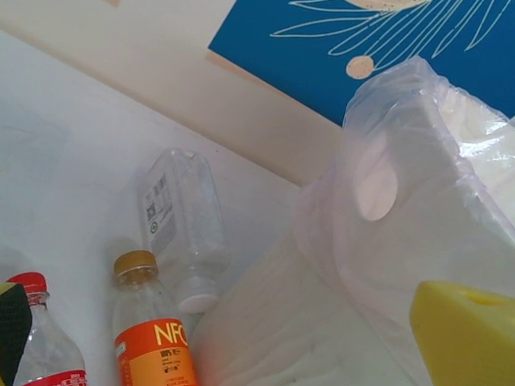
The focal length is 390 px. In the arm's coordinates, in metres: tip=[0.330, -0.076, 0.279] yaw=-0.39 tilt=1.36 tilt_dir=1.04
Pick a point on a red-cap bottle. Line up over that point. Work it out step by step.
Red-cap bottle: at (48, 360)
Going straight down, the gripper lands: below the image
Offset right in the image ≈ -0.004 m
Offset up in the image ≈ 0.058 m
Image right, in the arm's axes = (cos(yaw), sin(yaw)) = (cos(-0.39), sin(-0.39)) = (0.925, -0.380)
Image up, in the arm's axes = (-sin(yaw), cos(yaw)) = (0.380, 0.925)
Move = offset right * image right + offset up * image up = -0.004 * (0.925, -0.380) + 0.058 * (0.380, 0.925) = (0.018, 0.055) m
Target = tip + move = (0.330, -0.076) + (0.018, 0.055) = (0.348, -0.021) m
Length of the move = sqrt(0.018^2 + 0.055^2) = 0.058 m
Lined up to begin with (within 0.02 m)? 0.058 >= 0.02, so no
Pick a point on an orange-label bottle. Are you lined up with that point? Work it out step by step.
Orange-label bottle: at (151, 350)
Going straight down, the gripper lands: below the image
Offset right in the image ≈ 0.066 m
Offset up in the image ≈ 0.078 m
Image right, in the arm's axes = (cos(yaw), sin(yaw)) = (cos(-0.39), sin(-0.39)) = (0.925, -0.380)
Image up, in the arm's axes = (-sin(yaw), cos(yaw)) = (0.380, 0.925)
Move = offset right * image right + offset up * image up = 0.066 * (0.925, -0.380) + 0.078 * (0.380, 0.925) = (0.091, 0.047) m
Target = tip + move = (0.330, -0.076) + (0.091, 0.047) = (0.421, -0.029) m
Length of the move = sqrt(0.091^2 + 0.047^2) = 0.102 m
Lined up (within 0.02 m)? 0.102 >= 0.02, so no
